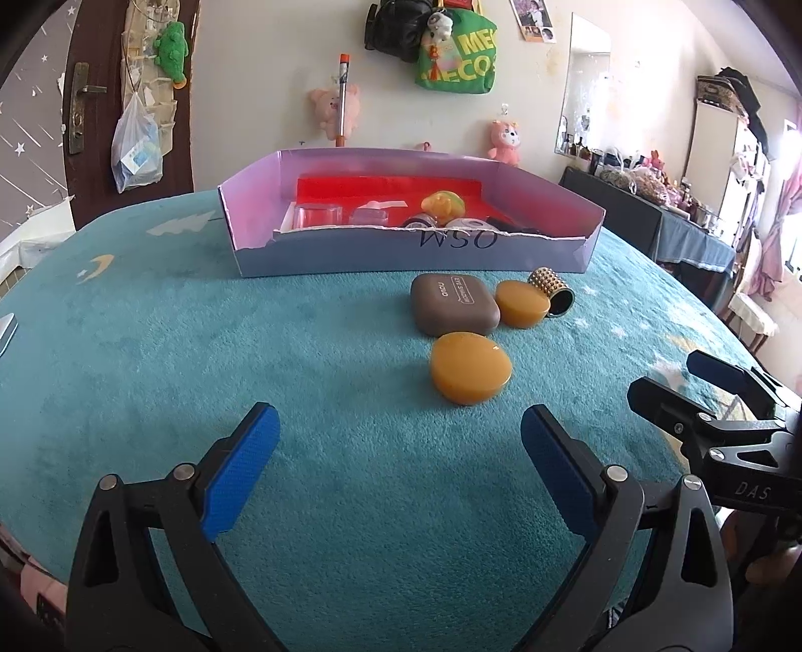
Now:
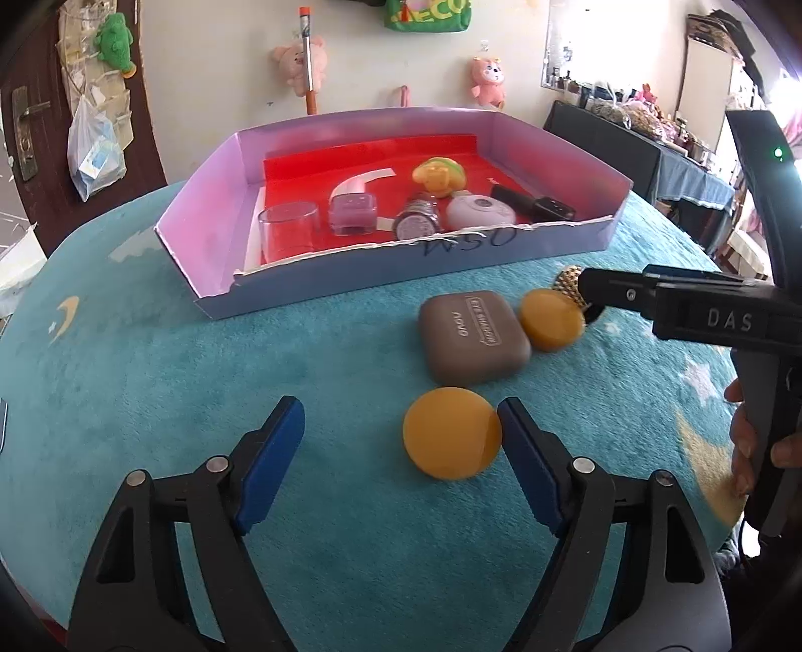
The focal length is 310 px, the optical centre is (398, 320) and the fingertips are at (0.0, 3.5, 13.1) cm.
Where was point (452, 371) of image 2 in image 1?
[432, 318]
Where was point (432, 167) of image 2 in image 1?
[438, 197]
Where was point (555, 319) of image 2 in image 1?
[523, 297]
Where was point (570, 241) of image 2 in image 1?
[547, 257]
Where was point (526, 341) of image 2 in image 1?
[496, 309]
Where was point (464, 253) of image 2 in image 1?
[453, 251]
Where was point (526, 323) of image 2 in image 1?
[498, 298]
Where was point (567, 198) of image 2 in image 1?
[550, 229]
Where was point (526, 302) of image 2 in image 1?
[500, 285]
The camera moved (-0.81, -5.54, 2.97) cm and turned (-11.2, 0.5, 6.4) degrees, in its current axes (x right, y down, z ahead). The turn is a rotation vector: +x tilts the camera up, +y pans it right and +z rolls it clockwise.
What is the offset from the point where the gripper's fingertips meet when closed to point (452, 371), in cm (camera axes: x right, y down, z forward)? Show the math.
Same point in image 1: (432, 318)
Lens distortion: small
Without the rotation = (432, 318) rotated by (11.2, -0.5, -6.4) degrees = (426, 253)
Shift in y = 253 - 371 = -118 px
Pixels from centre = 253 - 320 = -67 px
Depth = (focal length * move down - pixels from centre * move ahead) / shift = (310 * (-5.54) - (-67) * 2.97) / (-118) = (-1717.4 - (-198.99)) / (-118) = -1518.41 / (-118) = 12.9 cm
Right of the camera = (x - centre x) * depth / focal length = (452 - 398) * 12.9 / 310 = 2.2 cm
Down from the camera = (y - centre y) * depth / focal length = (371 - 320) * 12.9 / 310 = 2.1 cm
Offset = (right, down, depth) - fingertips = (2.2, 2.1, 12.9) - (0.0, 3.5, 13.1) = (2.2, -1.4, -0.2) cm
Would the fingertips close on that exact spot? maybe
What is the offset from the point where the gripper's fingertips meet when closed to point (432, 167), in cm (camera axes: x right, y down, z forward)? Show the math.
Same point in image 1: (438, 197)
Lens distortion: too large to triangulate
Depth by eye ~ 23.8 cm
Right of the camera ~ 2.9 cm
Down from the camera ~ -12.9 cm
Offset = (right, down, depth) - fingertips = (2.9, -12.9, 23.8) - (0.0, 3.5, 13.1) = (2.9, -16.4, 10.7) cm
Would the fingertips close on that exact spot? no
